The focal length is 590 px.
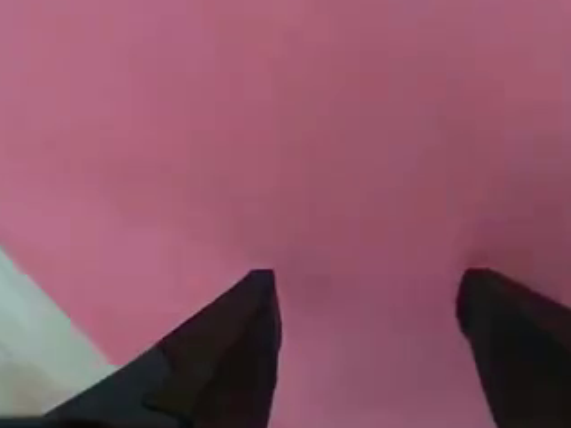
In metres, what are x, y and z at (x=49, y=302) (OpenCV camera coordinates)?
(-0.049, 0.018, 0.126)

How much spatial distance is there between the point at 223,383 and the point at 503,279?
5.4 centimetres

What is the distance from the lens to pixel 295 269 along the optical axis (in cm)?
11.1

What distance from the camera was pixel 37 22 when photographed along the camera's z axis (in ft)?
0.374

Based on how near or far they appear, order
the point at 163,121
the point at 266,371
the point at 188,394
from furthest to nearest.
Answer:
the point at 163,121, the point at 266,371, the point at 188,394

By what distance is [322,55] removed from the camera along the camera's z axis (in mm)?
100

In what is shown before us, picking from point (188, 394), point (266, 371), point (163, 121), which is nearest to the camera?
point (188, 394)

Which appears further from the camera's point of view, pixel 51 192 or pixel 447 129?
pixel 51 192

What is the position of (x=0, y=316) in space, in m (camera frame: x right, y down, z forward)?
(-0.059, 0.021, 0.127)

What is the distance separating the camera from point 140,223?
0.118 metres

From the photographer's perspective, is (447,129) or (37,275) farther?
(37,275)

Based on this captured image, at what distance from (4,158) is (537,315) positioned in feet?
0.342

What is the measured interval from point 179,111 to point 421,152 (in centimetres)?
4.5

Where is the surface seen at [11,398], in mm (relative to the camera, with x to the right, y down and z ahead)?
(-58, 39, 130)

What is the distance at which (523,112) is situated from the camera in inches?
3.70

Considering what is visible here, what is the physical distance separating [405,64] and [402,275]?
37 millimetres

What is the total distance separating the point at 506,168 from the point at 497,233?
12 mm

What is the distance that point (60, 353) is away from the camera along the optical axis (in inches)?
5.00

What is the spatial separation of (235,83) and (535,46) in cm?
5.2

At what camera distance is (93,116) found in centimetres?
11.5

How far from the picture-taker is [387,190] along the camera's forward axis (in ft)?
0.335

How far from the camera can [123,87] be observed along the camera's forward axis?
0.368ft

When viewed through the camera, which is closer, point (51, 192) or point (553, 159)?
point (553, 159)
